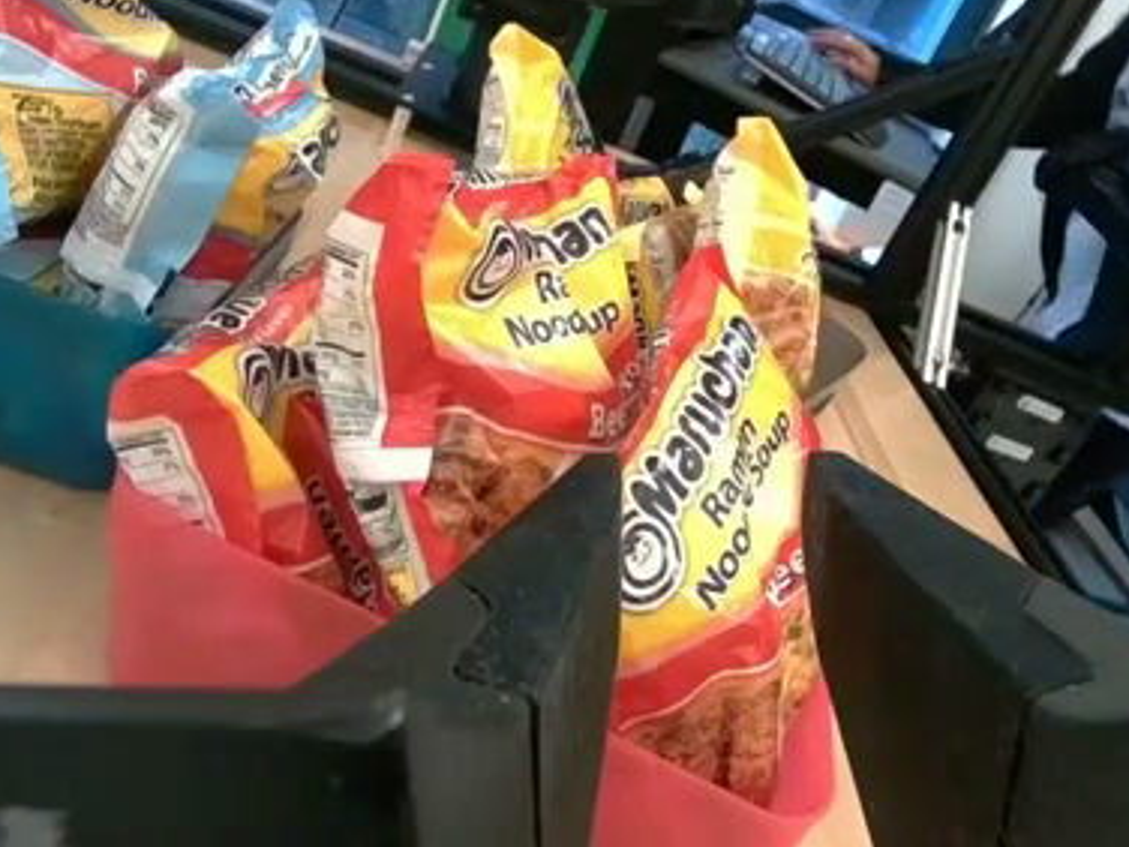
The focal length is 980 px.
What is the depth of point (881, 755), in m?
0.082
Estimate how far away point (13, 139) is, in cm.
25.7
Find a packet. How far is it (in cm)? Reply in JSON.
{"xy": [719, 641], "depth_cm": 22.5}
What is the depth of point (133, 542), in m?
0.216
